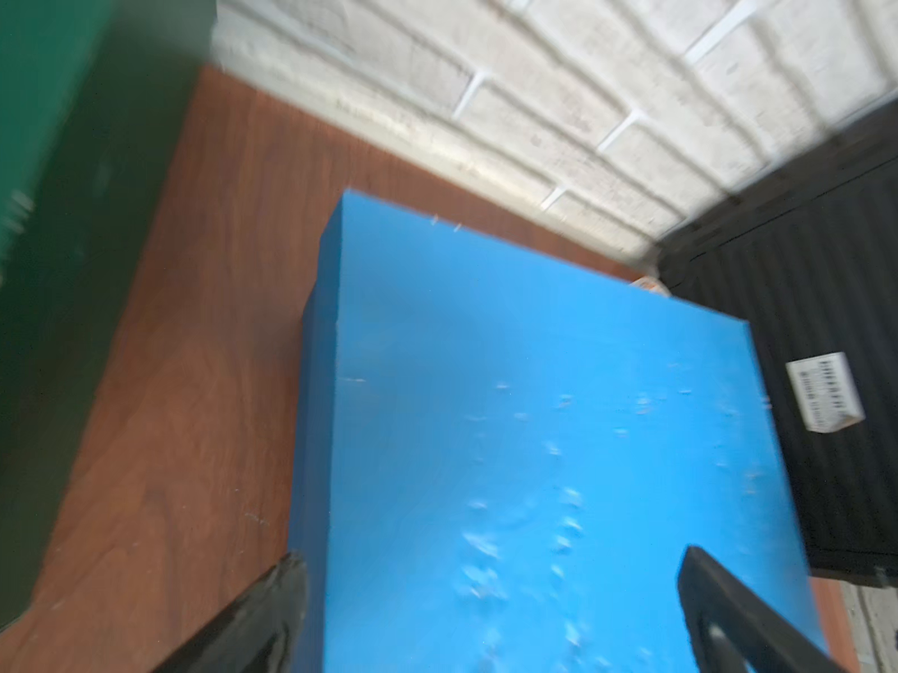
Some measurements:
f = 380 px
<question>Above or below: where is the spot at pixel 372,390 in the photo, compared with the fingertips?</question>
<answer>above</answer>
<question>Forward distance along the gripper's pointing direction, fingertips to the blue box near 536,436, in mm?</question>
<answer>81 mm</answer>
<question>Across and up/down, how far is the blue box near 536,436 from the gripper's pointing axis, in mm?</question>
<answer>19 mm right; 31 mm down</answer>
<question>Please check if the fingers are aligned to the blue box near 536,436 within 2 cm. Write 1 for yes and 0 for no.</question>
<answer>0</answer>
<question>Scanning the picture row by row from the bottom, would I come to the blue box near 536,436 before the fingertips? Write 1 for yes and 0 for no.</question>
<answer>0</answer>
